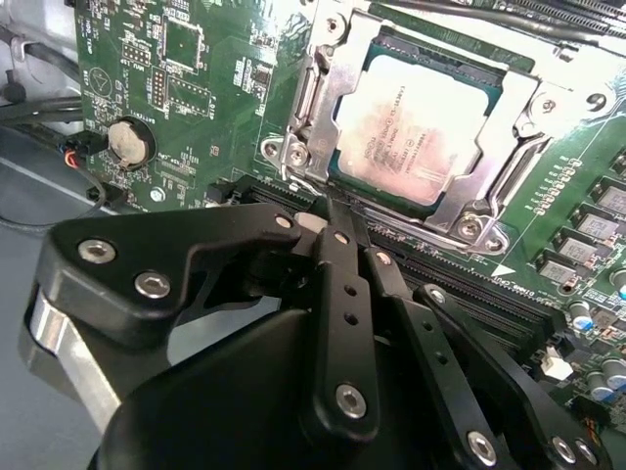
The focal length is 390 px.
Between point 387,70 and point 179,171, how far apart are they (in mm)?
106

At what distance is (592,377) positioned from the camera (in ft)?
0.520

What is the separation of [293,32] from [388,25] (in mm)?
34

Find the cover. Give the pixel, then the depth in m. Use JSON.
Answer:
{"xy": [522, 98], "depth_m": 0.114}

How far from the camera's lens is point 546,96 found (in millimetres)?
112

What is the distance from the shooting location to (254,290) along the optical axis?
0.354 ft

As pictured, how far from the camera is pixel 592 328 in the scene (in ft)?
0.489

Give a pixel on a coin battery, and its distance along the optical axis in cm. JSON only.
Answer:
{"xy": [129, 142], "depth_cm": 17.3}

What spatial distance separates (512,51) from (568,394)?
148mm

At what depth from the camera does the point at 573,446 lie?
79mm

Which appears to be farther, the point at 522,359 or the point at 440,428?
the point at 522,359

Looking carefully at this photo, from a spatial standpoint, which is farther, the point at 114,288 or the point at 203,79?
the point at 203,79

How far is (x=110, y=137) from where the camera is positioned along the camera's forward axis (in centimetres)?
17.5

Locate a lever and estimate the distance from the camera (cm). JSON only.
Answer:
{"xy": [304, 92], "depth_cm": 13.5}

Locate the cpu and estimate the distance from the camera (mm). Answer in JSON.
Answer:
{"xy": [417, 127], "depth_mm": 127}

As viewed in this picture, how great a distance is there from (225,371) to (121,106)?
15.1 centimetres

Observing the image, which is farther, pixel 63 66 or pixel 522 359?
pixel 63 66

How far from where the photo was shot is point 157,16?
0.146 metres

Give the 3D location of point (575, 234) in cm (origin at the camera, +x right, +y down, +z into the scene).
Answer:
(9.1, 0.0, 13.1)

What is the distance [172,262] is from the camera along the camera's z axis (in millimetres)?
76

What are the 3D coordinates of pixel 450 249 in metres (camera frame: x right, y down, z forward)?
(0.055, 0.006, 0.153)
